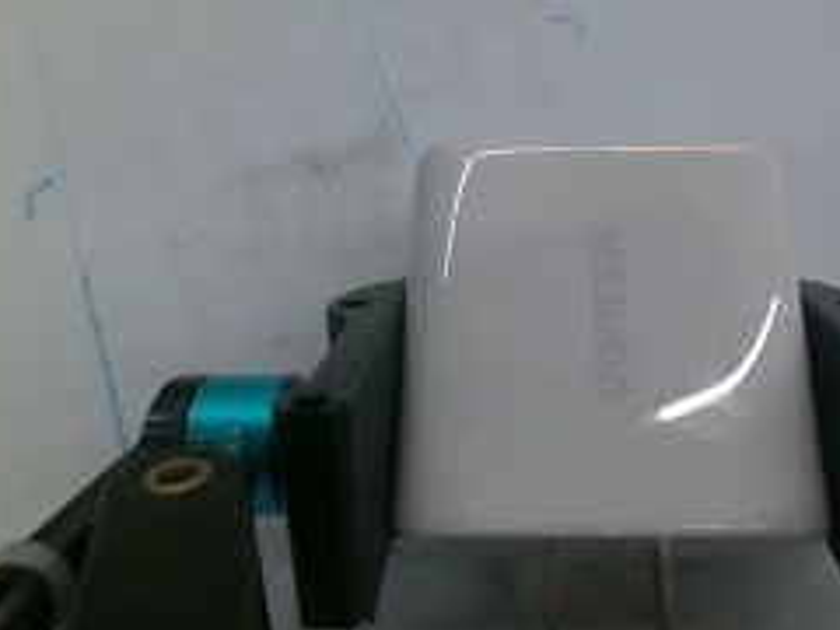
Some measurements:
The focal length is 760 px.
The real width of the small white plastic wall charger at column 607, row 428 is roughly 4.1 cm.
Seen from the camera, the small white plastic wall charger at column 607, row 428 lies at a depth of 7.5 cm.
